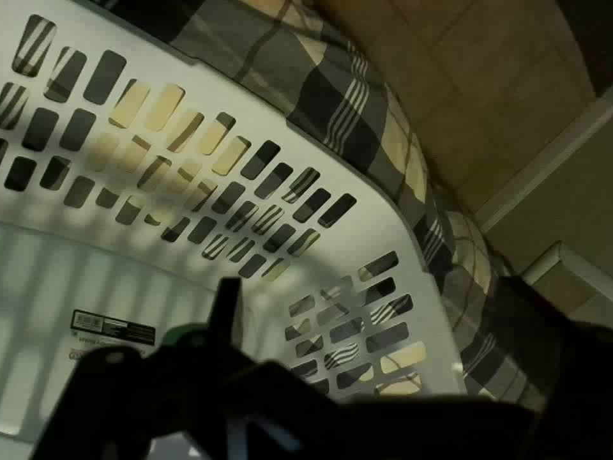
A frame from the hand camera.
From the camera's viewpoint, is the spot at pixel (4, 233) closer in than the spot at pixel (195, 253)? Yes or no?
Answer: Yes
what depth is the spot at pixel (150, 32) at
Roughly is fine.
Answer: 475 mm
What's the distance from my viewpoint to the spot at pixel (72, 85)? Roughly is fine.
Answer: 468 mm
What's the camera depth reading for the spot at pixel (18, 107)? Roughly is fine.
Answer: 463 mm
